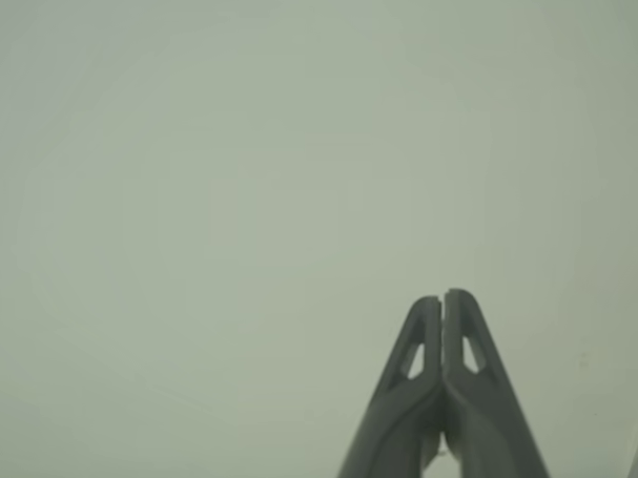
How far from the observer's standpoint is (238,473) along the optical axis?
966 millimetres

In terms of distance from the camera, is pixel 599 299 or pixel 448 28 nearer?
pixel 448 28

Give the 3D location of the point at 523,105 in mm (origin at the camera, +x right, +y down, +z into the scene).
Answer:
(254, -171, 620)

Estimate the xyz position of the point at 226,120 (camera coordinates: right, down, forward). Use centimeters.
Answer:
(-10.8, -14.3, 67.1)

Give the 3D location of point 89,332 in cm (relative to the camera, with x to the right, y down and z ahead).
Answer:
(-32.8, 13.8, 83.9)

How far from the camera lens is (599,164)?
0.642 metres

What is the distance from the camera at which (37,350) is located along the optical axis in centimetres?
86.0

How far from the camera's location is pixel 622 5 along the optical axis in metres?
0.555

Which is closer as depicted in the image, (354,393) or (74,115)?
(74,115)

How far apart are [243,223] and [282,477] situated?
51.5 centimetres

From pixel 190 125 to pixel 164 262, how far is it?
0.201 metres

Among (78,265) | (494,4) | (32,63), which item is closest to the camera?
(494,4)

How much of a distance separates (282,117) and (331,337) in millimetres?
343

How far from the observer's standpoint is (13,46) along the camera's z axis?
2.143ft

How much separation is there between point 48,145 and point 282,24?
0.320 meters

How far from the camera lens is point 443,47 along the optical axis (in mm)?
603

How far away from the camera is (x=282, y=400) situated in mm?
881

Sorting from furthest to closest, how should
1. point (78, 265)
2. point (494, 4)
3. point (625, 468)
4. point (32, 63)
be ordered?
point (625, 468) → point (78, 265) → point (32, 63) → point (494, 4)

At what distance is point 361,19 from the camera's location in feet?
1.971

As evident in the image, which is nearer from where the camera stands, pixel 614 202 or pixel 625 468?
pixel 614 202

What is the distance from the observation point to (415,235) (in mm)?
718

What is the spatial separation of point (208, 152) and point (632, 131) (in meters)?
0.547

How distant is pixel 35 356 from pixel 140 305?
0.634 feet
